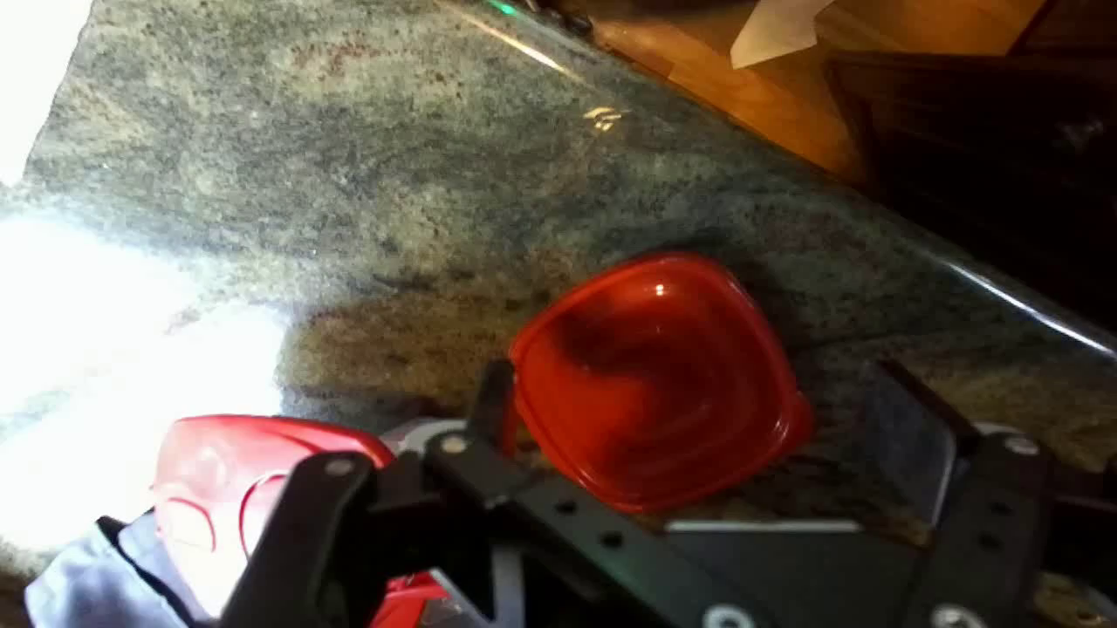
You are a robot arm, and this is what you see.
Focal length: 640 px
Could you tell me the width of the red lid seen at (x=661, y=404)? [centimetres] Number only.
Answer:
15.7
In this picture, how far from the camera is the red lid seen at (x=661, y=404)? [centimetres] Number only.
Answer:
40.1
